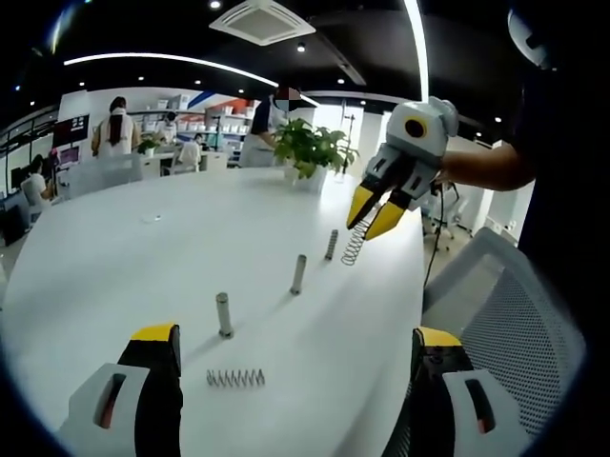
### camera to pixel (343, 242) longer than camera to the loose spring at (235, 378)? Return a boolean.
true

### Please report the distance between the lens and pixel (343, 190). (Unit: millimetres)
Its depth is about 1071 millimetres.

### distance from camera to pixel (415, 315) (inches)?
That's 9.9 inches.

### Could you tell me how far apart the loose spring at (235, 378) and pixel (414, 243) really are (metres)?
Around 0.558 metres, point to point.

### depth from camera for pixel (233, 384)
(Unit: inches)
That's 5.4 inches.

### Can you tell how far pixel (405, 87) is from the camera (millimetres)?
It's 3285 millimetres away.

